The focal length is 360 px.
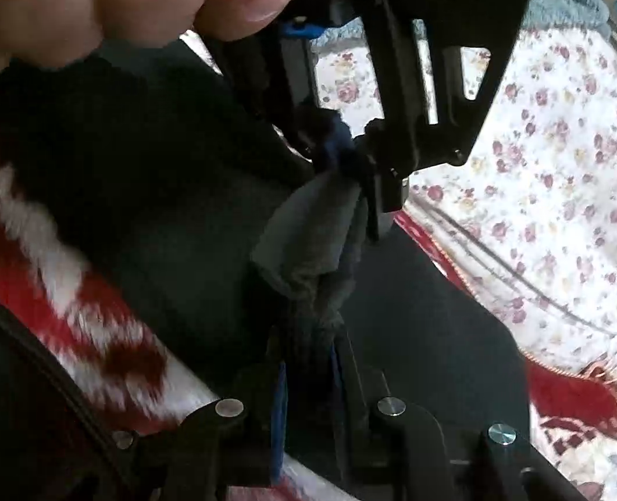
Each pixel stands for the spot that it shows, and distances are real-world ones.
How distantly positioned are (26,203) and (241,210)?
9.6 centimetres

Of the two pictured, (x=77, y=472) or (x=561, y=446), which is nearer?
(x=77, y=472)

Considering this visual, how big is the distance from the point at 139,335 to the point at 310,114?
10.6cm

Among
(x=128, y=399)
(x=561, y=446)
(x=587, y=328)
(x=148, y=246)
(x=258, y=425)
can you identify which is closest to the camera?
(x=258, y=425)

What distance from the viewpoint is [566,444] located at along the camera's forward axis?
0.373 metres

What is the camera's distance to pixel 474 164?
47.3 centimetres

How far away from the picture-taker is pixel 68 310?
0.102m

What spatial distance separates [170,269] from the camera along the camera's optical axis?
13.3 cm

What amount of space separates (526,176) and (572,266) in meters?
0.181

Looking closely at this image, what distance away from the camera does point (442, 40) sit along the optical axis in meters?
0.080

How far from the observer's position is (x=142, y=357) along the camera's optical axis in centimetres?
11.2

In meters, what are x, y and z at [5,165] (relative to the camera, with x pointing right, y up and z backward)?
(-0.120, 0.033, -0.101)

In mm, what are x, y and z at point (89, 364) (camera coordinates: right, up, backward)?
(-74, -39, -100)

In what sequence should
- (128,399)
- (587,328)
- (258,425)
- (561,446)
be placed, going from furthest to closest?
1. (587,328)
2. (561,446)
3. (128,399)
4. (258,425)

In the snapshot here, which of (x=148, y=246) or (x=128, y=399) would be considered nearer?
(x=128, y=399)

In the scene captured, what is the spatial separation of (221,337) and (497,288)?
48.2 cm

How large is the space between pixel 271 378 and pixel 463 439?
0.054 m

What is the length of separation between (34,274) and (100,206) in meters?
0.039

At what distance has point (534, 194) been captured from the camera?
1.608 ft

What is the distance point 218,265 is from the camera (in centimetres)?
14.6

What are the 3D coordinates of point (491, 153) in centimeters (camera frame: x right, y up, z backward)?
(27.8, 14.6, -47.7)

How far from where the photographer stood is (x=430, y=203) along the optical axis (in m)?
0.478

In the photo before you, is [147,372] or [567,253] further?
[567,253]
